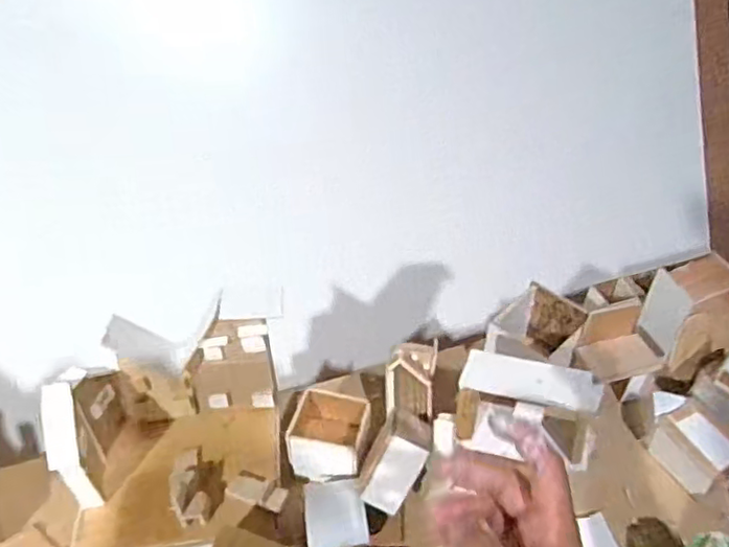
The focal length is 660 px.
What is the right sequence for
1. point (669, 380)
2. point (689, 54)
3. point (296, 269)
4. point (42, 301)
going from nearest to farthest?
point (669, 380) < point (42, 301) < point (296, 269) < point (689, 54)

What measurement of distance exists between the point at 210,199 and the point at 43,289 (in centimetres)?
26.6

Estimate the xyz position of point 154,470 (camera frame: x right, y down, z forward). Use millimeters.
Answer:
(-190, 180, 630)

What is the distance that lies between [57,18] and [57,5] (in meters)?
0.016

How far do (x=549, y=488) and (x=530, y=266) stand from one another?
955 mm

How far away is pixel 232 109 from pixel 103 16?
0.678ft

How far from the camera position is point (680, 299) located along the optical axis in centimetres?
70.4

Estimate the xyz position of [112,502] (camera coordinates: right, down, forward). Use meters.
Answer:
(-0.221, 0.204, 0.615)

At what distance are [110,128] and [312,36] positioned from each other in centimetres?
33.4

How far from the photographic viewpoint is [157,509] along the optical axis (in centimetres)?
60.9

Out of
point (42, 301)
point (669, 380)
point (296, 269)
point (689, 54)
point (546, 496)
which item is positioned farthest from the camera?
point (689, 54)

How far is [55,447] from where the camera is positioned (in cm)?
56.7

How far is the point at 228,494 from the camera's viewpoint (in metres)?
0.614

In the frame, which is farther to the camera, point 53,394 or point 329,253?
point 329,253

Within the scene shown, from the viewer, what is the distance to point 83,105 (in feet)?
3.225

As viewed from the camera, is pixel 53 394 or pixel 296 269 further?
pixel 296 269

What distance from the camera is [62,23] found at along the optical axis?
3.093 feet

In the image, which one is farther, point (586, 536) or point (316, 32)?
point (316, 32)

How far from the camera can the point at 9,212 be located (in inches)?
37.99

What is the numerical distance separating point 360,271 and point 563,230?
424 mm

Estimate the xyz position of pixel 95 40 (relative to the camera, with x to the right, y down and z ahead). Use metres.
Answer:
(-0.368, -0.324, 0.962)

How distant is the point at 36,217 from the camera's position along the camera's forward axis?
38.67 inches

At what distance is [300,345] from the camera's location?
1.103 metres
